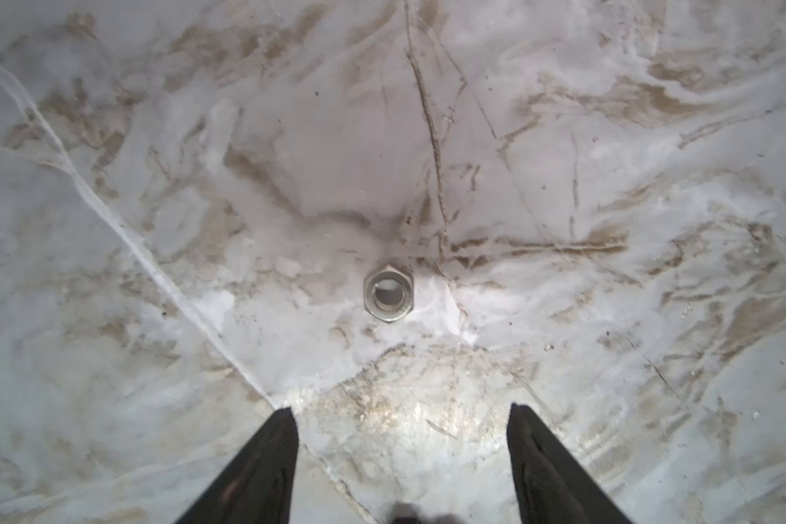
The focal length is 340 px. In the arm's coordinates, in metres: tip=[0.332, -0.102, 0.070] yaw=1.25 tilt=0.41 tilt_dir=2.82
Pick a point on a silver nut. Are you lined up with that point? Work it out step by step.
Silver nut: pixel (389, 296)
Spot straight below the gripper: (401, 344)
Error right in the picture: about -0.005 m
Error up in the picture: about 0.021 m
Picture right, in the arm's axes = (cos(yaw), sin(yaw)) = (cos(1.25), sin(1.25)) = (0.315, 0.949)
Picture up, in the arm's axes = (-sin(yaw), cos(yaw)) = (-0.949, 0.315)
Move = error right * picture right + error up * picture up = -0.005 * (0.315, 0.949) + 0.021 * (-0.949, 0.315) = (-0.022, 0.002) m
Goal = tip + move = (0.332, -0.102) + (-0.022, 0.002) = (0.310, -0.100) m
Distance to move = sqrt((-0.022)^2 + 0.002^2) = 0.022 m
Lined up (within 0.02 m)? 0.022 >= 0.02, so no
